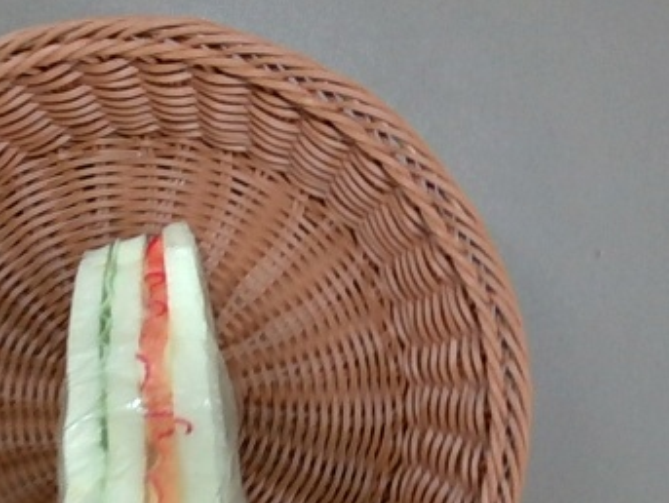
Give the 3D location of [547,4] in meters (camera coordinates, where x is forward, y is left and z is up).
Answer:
(0.334, -0.087, 0.102)

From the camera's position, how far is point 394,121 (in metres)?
0.27

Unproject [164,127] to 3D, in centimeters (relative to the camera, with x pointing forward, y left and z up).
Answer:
(30.2, 6.8, 4.9)

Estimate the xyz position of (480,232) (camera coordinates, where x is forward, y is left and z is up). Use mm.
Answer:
(276, -51, 6)

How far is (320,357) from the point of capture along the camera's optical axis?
1.029 feet

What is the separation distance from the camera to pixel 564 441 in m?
0.34

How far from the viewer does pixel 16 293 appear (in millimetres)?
301

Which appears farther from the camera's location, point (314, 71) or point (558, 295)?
point (558, 295)

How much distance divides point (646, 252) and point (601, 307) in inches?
1.18

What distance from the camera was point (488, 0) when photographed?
331mm

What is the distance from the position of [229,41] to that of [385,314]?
0.419 feet

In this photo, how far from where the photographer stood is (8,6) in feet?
1.01

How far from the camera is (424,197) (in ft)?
0.89

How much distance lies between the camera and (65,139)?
0.981 ft

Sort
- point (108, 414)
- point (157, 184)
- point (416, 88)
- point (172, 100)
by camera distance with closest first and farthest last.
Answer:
point (108, 414) → point (172, 100) → point (157, 184) → point (416, 88)

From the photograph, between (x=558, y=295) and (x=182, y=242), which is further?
(x=558, y=295)

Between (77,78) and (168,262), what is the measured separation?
0.243 ft

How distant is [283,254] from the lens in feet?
1.02

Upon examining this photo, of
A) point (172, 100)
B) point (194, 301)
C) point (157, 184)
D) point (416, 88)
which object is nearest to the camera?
point (194, 301)

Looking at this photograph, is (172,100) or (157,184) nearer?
(172,100)

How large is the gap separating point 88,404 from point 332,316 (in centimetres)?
11.2

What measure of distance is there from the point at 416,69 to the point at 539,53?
52 mm

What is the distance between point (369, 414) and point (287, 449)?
0.04 metres
